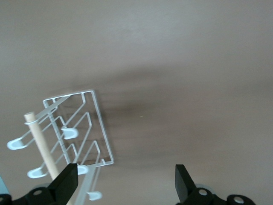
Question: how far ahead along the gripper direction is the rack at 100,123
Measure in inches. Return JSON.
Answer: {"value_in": 11.6}

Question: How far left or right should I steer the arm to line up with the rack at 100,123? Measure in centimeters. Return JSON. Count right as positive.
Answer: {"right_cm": -9.4}

